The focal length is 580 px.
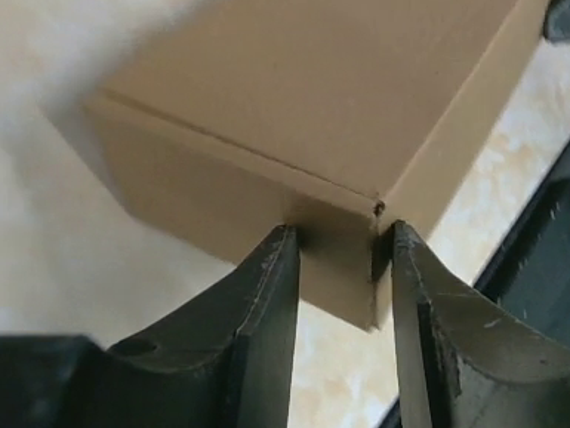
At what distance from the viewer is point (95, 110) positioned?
16.7 centimetres

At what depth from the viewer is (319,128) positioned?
15.3cm

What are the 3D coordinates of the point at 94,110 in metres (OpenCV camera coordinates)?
(-0.054, -0.030, 0.167)

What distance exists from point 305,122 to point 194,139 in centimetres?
3.0

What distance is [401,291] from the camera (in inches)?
4.33

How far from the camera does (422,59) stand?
17.1 cm

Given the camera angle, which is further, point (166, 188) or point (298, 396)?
point (298, 396)

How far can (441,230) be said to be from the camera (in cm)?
29.7

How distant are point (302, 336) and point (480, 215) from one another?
5.56 inches

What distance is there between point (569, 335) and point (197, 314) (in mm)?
319

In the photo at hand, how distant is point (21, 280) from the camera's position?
17.9 cm

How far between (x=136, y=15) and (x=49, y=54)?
0.119 feet

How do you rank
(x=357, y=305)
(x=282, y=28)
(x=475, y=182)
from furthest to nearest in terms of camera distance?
(x=475, y=182) → (x=282, y=28) → (x=357, y=305)

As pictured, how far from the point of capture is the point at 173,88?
0.553 ft

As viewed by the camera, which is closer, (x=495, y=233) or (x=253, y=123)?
(x=253, y=123)

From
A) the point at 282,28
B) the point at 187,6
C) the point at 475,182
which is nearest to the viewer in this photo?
the point at 282,28

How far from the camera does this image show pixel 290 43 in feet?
0.594

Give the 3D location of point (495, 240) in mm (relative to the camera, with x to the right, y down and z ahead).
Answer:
(120, 15, 323)

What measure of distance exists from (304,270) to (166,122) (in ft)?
0.183

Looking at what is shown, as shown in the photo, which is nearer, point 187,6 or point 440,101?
point 440,101

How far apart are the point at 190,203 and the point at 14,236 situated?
5.3cm

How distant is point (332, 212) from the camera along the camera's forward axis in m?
0.138

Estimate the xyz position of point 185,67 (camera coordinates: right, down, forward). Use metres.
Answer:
(-0.030, -0.044, 0.175)
